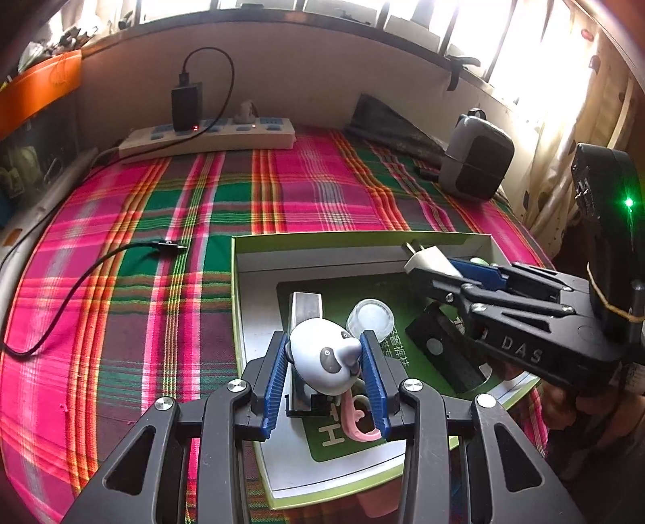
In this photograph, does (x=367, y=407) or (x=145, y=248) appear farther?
(x=145, y=248)

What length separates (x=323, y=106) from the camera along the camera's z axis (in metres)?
0.362

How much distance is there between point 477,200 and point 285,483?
0.432 meters

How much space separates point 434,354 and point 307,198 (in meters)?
0.181

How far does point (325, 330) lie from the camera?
0.115m

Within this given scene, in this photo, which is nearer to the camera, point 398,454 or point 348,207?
point 398,454

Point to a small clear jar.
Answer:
(371, 319)

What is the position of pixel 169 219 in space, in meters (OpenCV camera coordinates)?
(-0.137, -0.049, 0.189)

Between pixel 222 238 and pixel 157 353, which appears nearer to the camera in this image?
pixel 157 353

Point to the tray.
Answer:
[238, 282]

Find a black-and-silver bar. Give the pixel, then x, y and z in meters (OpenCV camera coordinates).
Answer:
[305,306], at (-0.010, 0.020, 0.152)

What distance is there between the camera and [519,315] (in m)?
0.083

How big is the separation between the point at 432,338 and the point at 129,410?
19.5 centimetres

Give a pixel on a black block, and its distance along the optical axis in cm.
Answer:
(440, 355), 14.3 cm

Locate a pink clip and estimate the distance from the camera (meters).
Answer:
(359, 417), 0.111 meters

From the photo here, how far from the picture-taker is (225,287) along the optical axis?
0.161 meters

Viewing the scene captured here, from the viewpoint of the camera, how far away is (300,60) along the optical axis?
0.945 feet

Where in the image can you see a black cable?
(93, 266)

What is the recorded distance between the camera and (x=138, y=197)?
0.659ft

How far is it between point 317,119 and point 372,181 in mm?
191

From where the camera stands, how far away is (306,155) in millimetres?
310

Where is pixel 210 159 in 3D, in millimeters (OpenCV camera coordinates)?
(-140, -143, 266)

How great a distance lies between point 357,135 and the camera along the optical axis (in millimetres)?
401
